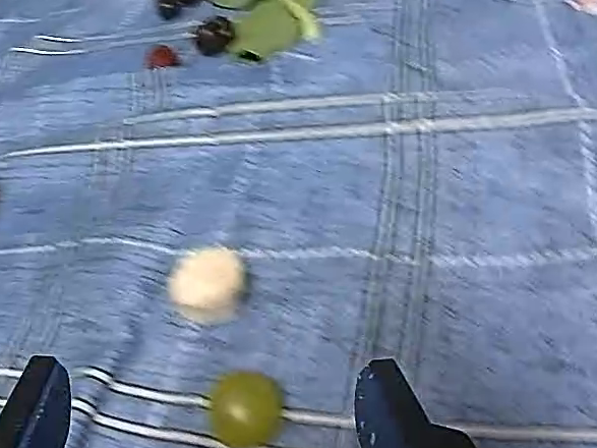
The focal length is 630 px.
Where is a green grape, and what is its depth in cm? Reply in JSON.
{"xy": [247, 408], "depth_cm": 18.6}
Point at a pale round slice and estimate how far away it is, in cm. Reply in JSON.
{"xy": [210, 284], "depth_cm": 23.2}
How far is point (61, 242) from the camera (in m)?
0.30
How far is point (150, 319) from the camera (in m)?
0.25
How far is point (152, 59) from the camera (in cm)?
38.9
